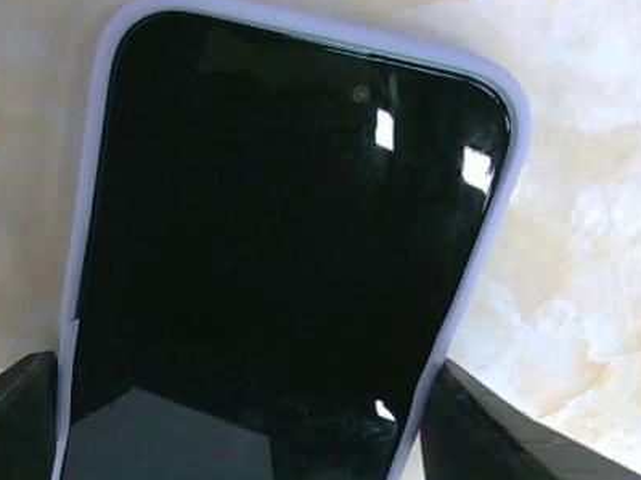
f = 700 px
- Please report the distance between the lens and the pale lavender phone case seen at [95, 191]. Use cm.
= 12.5
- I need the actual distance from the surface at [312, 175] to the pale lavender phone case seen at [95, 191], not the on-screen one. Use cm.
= 4.0
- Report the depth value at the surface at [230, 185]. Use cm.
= 12.7
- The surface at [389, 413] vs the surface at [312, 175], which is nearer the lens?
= surface at [312, 175]
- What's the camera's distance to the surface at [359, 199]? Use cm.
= 13.0
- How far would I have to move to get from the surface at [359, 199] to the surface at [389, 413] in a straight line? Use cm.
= 4.8
